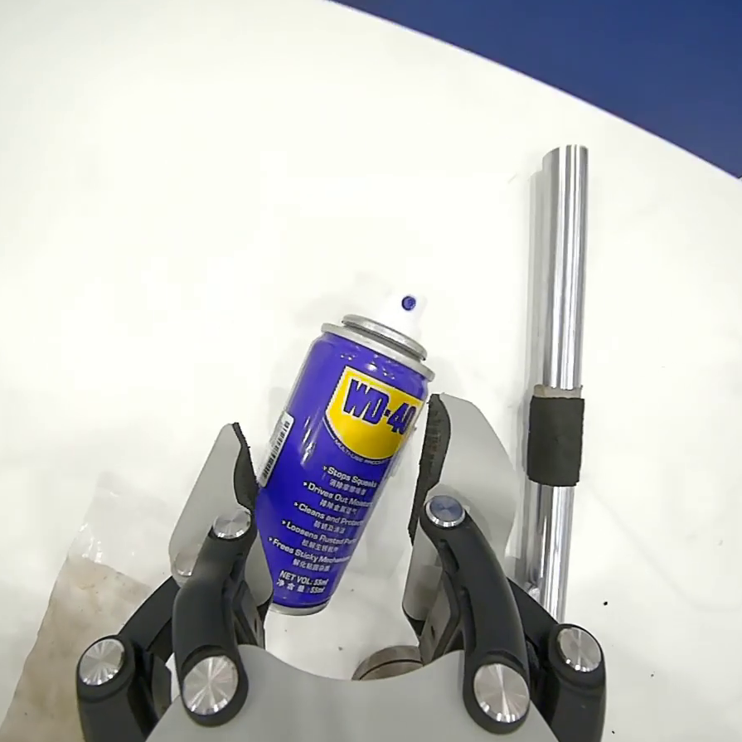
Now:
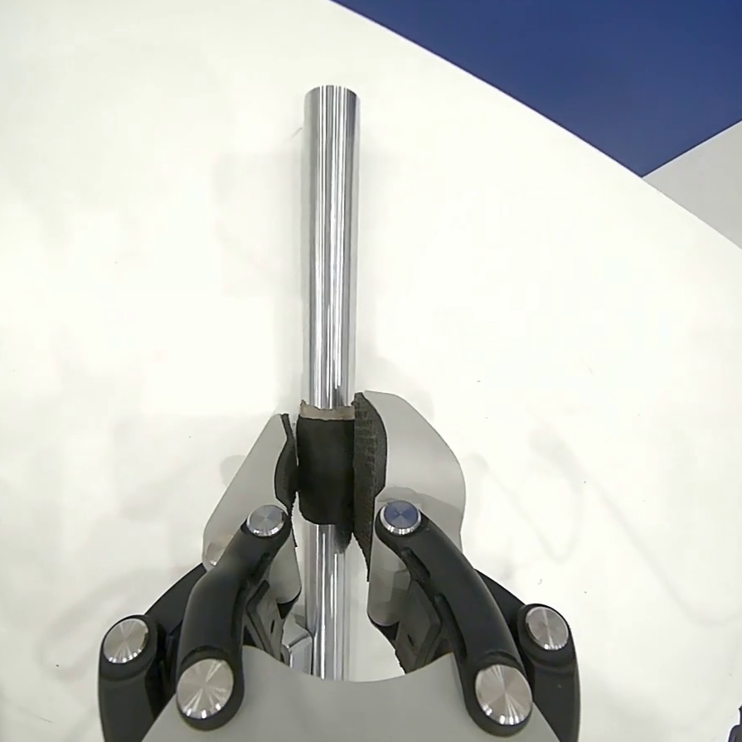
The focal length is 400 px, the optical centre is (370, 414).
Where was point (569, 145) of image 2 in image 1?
[714, 182]
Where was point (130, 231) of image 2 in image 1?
[389, 261]
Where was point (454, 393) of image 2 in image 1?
[638, 376]
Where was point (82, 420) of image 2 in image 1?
hidden
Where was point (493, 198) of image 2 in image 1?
[661, 224]
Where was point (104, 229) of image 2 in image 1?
[369, 259]
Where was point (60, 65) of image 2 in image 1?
[334, 138]
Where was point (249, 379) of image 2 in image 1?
[476, 370]
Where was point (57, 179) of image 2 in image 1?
[333, 223]
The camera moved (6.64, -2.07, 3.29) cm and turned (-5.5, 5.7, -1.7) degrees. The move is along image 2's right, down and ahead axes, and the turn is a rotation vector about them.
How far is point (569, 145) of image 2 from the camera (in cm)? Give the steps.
Match in image 1: (714, 182)
Lens distortion: too large to triangulate
Depth ~ 11.6 cm
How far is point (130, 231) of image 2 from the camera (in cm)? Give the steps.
Match in image 1: (389, 261)
Lens distortion: small
Corrected for the turn = (389, 261) rotated by (5.5, -5.7, 1.7) degrees = (354, 215)
Parallax in x = 354 - 130 = 224 px
Pixels from centre = 354 - 370 = -16 px
Depth = (focal length * move right - pixels from centre * move ahead) / parallax = (400 * 6.64 - (-16) * 3.29) / 224 = (2656 - (-52.64)) / 224 = 2708.64 / 224 = 12.1 cm
